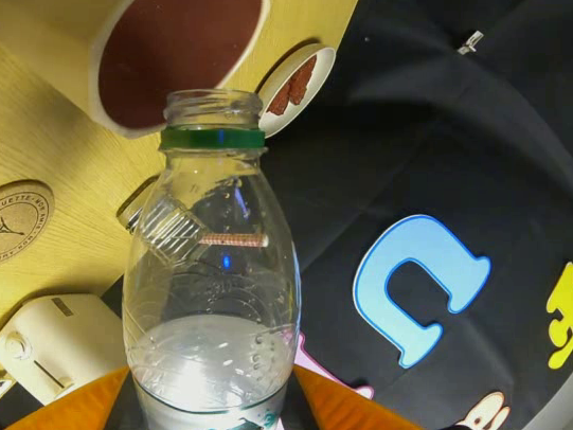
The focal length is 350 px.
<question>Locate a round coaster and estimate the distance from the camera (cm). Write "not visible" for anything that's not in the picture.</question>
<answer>2,222, 19.7 cm</answer>
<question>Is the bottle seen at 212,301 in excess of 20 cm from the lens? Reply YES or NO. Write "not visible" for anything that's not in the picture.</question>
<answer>NO</answer>
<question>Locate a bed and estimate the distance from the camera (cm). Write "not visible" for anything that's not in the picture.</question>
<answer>not visible</answer>
